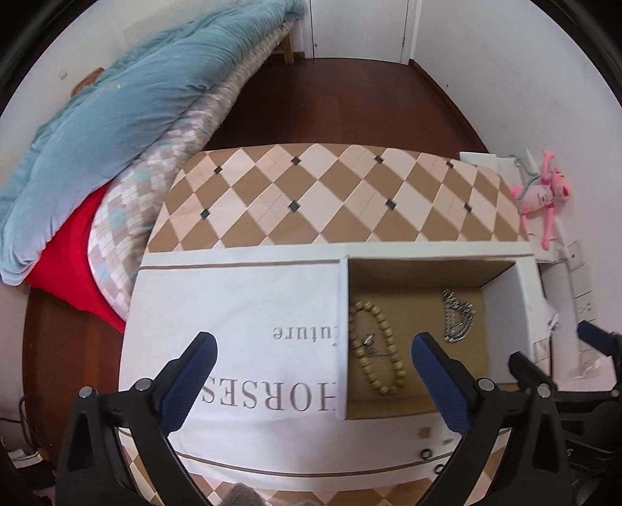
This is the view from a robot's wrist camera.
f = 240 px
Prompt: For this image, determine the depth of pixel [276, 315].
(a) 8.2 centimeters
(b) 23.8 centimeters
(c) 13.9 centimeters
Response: b

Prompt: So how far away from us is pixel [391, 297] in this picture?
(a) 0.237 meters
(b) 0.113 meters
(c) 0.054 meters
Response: a

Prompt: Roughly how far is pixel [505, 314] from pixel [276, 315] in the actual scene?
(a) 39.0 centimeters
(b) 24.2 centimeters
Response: b

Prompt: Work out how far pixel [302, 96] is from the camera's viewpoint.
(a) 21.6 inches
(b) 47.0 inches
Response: b

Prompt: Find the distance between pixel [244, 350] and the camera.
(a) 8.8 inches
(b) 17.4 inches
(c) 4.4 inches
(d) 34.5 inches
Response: a

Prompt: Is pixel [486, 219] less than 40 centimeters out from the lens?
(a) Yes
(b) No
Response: a

